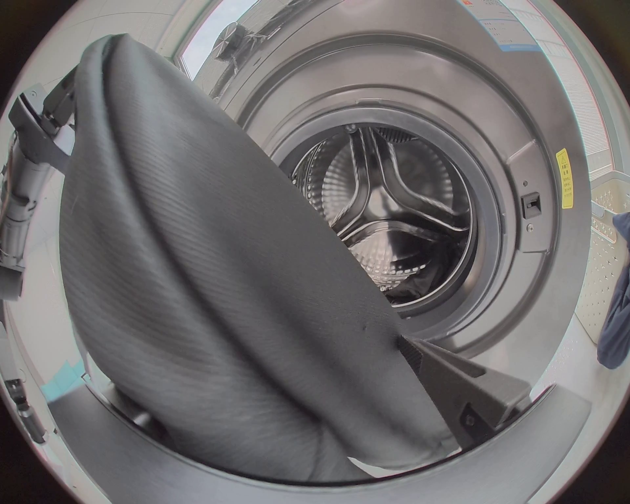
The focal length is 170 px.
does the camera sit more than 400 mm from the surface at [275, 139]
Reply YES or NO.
NO

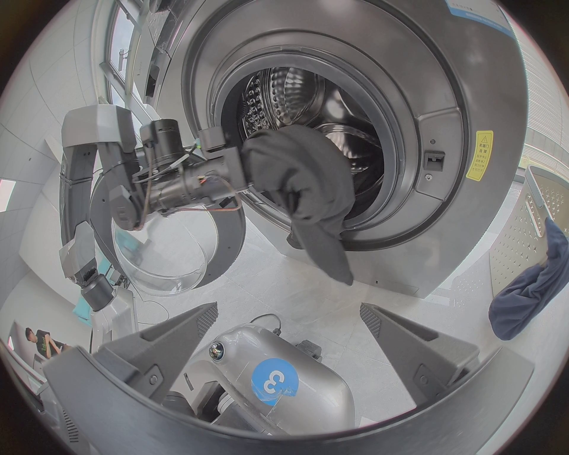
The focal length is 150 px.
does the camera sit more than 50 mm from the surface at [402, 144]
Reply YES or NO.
YES

